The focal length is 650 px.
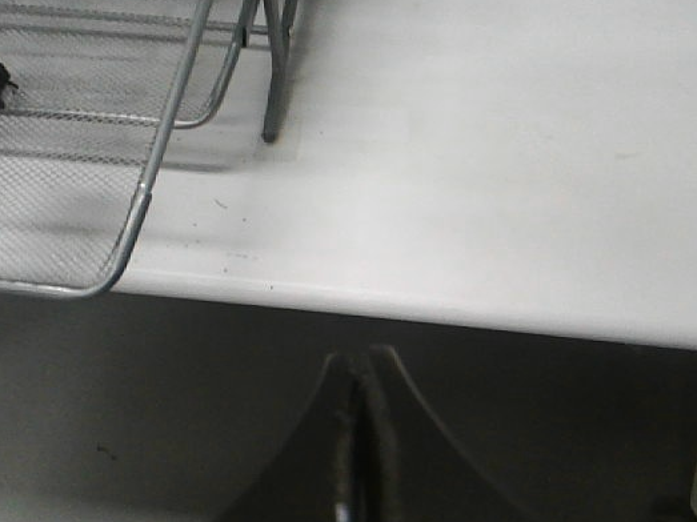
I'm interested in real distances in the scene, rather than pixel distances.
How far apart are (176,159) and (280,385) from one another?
2.251ft

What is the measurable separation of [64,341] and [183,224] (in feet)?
2.76

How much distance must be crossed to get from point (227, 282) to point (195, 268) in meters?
0.02

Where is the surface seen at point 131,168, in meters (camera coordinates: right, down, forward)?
(-0.149, -0.064, 0.450)

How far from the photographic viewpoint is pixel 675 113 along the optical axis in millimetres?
451

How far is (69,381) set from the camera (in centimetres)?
112.8

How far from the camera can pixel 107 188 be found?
1.457 ft

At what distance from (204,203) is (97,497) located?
2.583ft

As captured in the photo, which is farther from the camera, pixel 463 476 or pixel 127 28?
pixel 127 28

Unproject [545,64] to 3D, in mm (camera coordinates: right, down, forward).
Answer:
(145, -145, 477)

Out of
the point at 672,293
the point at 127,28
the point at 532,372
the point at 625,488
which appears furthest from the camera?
the point at 532,372

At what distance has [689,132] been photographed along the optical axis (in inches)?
17.42

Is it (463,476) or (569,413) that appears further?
(569,413)

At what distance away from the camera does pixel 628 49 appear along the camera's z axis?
0.48m

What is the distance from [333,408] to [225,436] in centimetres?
102.3

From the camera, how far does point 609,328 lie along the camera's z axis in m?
0.39

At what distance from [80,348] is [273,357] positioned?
0.34 m

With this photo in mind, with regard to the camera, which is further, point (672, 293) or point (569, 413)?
point (569, 413)

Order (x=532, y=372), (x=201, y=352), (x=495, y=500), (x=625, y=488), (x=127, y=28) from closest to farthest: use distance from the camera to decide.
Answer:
(x=495, y=500)
(x=127, y=28)
(x=625, y=488)
(x=532, y=372)
(x=201, y=352)

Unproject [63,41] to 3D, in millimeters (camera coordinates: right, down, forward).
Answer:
(-218, -168, 499)

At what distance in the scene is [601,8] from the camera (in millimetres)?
500

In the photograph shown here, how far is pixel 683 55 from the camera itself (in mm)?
475

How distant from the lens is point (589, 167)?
434 millimetres
